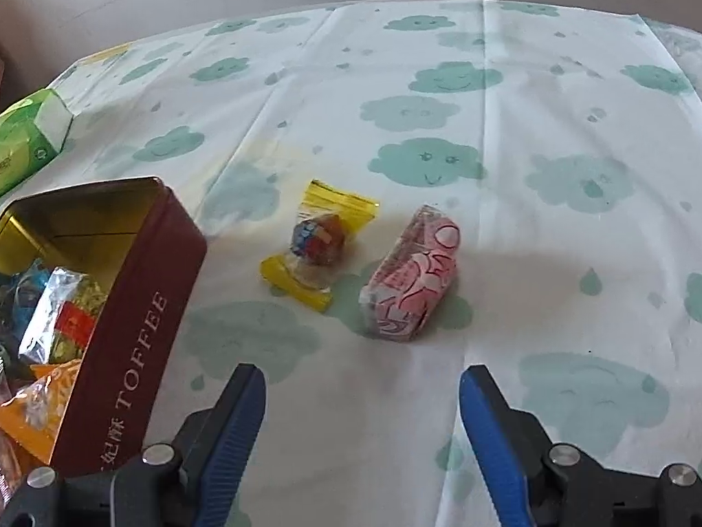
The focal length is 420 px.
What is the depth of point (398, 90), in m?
0.294
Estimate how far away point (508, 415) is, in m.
0.088
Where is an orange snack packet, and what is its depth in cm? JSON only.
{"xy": [29, 418], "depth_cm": 14.0}
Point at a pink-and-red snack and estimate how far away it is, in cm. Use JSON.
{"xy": [415, 275], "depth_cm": 16.1}
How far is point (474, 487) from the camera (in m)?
0.138
